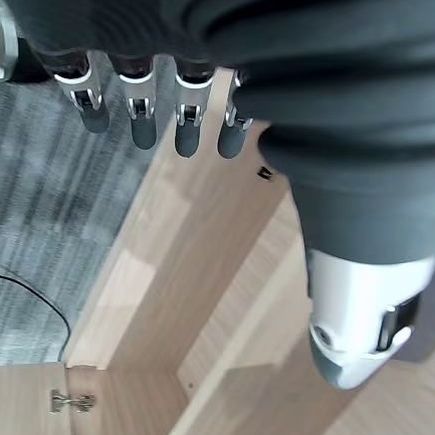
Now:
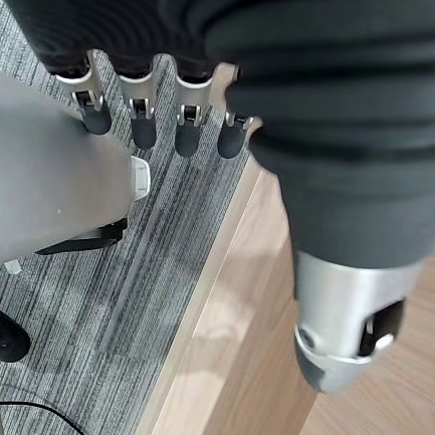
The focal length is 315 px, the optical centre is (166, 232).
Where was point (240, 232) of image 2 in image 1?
hidden
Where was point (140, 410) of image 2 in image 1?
[91, 281]
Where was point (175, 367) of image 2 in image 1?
[122, 246]
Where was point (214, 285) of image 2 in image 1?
[157, 180]
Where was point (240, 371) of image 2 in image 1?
[176, 252]
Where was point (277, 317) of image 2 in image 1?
[211, 210]
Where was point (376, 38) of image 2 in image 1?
on the gripper
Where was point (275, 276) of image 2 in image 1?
[213, 174]
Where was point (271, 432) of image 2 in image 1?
[197, 299]
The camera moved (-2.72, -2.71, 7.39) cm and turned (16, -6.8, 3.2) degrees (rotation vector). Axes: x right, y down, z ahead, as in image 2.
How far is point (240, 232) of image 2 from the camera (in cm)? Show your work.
In image 1: hidden, so can't triangulate
Depth by eye ≈ 57.6 cm
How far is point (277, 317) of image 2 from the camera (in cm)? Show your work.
In image 1: (211, 210)
Lens distortion: small
Without the rotation = (211, 210) rotated by (-16, 6.8, -3.2) degrees = (253, 296)
Shift in x = 253 - 277 = -24 px
Pixels from centre = 253 - 166 = 87 px
Depth = (focal length × move right - pixels from centre × move ahead) / shift = (315 × (-2.72) - 87 × 7.39) / (-24) = (-856.8 - 642.93) / (-24) = -1499.73 / (-24) = 62.5 cm
